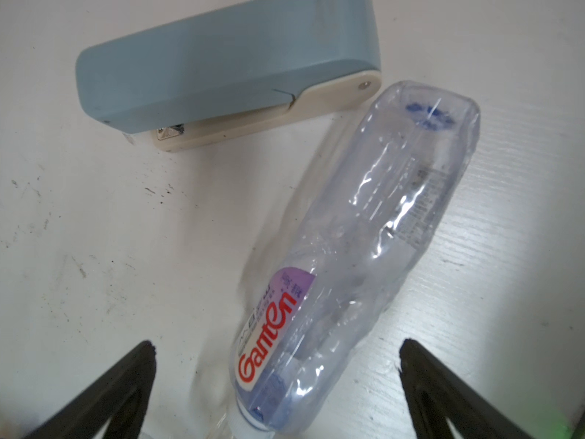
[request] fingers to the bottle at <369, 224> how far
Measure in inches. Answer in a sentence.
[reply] The gap between the jaw tips and the bottle at <369, 224> is about 2.5in.
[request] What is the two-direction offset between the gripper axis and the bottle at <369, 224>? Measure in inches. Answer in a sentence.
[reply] It's 1.6in to the right and 1.4in up in the gripper's frame.
